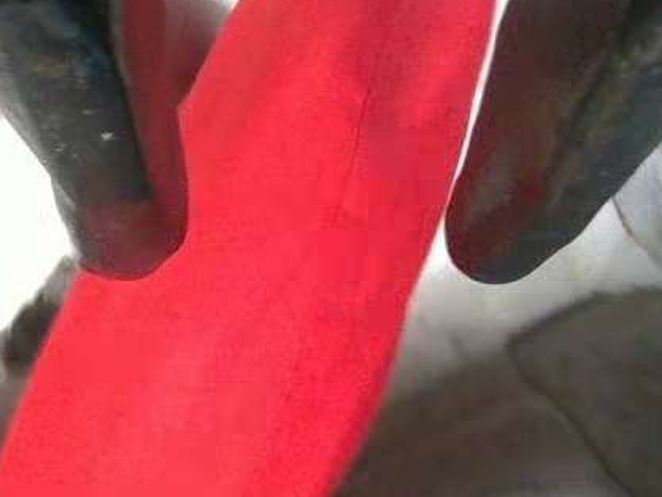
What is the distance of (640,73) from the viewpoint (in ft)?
0.199

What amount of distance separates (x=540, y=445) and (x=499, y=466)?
36mm

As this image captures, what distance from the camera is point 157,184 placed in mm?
70

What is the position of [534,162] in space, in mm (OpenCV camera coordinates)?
(23, -10, 74)

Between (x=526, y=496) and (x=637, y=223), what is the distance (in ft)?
1.476

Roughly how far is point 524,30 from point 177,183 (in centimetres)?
4.6

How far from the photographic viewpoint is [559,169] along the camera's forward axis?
0.072 meters

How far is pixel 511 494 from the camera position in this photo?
0.451 meters

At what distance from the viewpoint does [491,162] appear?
85mm

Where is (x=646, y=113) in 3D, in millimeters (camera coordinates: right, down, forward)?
(31, -13, 65)

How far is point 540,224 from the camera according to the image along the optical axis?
0.274ft

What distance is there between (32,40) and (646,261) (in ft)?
2.741

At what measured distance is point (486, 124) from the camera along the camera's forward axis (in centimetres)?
8.5

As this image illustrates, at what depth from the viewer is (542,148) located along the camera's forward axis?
0.235ft

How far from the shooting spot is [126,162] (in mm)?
63

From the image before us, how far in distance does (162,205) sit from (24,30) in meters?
0.029

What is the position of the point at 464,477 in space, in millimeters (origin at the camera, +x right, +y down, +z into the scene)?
(104, 180, 496)
